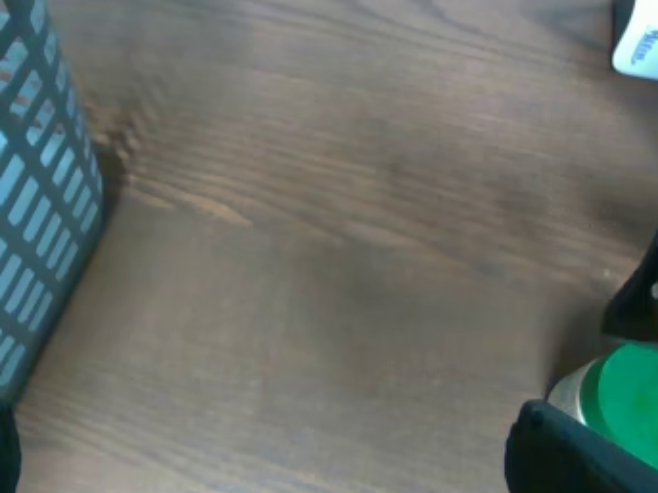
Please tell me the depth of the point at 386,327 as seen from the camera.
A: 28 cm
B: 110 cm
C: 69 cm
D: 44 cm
D
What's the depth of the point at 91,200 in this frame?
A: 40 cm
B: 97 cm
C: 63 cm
A
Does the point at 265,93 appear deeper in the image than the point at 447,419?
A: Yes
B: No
A
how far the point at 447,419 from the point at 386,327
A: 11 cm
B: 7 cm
B
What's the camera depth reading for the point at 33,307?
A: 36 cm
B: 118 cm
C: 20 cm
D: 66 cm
A
